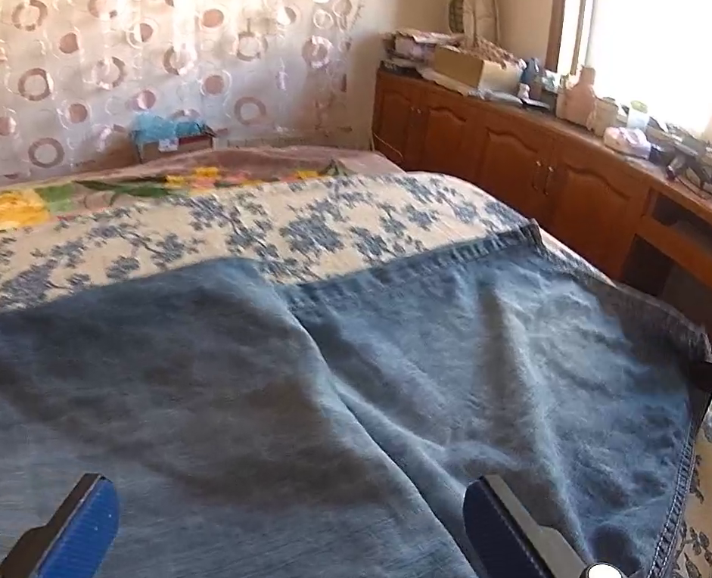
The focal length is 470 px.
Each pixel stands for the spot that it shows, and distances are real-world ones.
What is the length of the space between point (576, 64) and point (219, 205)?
77.02 inches

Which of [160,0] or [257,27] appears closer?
[160,0]

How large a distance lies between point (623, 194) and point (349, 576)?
1.405 m

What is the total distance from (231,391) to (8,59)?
2029 millimetres

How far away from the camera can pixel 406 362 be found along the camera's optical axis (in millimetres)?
253

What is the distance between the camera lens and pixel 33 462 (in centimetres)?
13.1

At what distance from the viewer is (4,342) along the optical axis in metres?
0.150

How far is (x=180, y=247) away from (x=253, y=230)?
0.063m

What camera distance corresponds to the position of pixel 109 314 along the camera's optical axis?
0.174 meters

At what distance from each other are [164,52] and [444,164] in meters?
1.285

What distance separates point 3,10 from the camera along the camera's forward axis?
1210mm

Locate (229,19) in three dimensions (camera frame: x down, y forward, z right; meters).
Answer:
(-1.197, 1.734, -0.498)

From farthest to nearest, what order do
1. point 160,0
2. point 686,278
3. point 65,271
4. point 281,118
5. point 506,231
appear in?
point 281,118, point 160,0, point 686,278, point 506,231, point 65,271

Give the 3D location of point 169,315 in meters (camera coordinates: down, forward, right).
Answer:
(0.010, 0.182, -0.077)

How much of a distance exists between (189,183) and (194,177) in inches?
1.56

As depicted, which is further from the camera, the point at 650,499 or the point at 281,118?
the point at 281,118

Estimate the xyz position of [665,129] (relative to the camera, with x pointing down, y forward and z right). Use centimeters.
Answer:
(-60.6, 133.9, 112.7)

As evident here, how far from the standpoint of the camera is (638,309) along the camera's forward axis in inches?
13.31

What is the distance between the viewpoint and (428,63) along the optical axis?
1.944 meters

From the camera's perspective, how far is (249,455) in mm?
152

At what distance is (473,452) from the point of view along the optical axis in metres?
0.203

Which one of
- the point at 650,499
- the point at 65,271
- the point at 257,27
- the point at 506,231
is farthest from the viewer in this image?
the point at 257,27

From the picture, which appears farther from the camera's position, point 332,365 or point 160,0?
point 160,0
